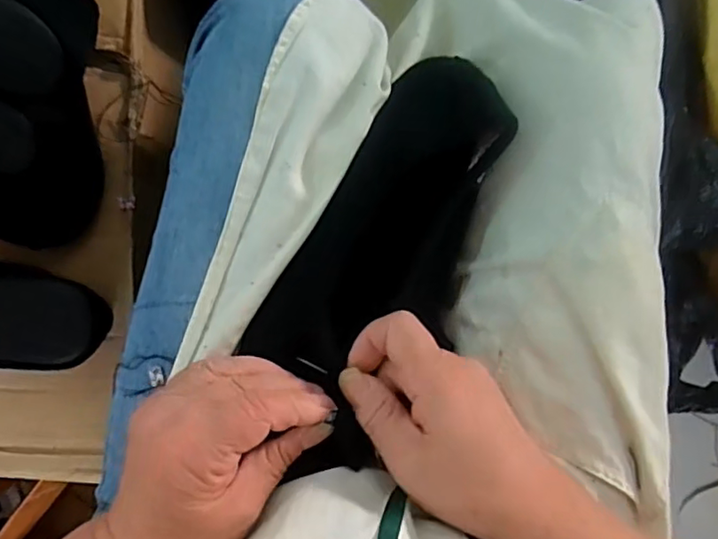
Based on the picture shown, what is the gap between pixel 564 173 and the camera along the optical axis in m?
0.335

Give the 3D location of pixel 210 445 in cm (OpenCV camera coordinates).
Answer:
(-6.6, 7.9, 26.6)

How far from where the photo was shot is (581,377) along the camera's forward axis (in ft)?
1.118

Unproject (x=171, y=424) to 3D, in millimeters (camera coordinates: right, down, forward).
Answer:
(-86, 71, 275)

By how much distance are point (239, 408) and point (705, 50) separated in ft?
1.581

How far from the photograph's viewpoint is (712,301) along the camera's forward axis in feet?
1.734

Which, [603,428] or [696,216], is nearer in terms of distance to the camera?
[603,428]

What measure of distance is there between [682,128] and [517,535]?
0.373 meters

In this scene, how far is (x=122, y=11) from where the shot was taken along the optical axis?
502 millimetres

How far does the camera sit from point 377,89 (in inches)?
13.45

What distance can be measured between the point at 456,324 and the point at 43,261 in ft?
1.110

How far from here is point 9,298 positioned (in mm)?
448

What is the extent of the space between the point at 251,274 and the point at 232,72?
4.48 inches

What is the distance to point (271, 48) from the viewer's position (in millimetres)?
328

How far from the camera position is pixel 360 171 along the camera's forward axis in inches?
13.01

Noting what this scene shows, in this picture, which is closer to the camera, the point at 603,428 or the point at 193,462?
the point at 193,462

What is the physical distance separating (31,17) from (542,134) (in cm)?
30.8

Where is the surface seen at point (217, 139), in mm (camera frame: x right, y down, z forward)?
(-80, -74, 338)

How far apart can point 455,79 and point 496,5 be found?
6.9 centimetres

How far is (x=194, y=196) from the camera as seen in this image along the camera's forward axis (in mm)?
344

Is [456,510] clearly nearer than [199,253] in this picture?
Yes

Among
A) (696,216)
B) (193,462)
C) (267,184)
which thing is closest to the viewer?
(193,462)

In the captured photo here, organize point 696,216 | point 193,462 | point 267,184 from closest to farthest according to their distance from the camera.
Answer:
point 193,462 < point 267,184 < point 696,216
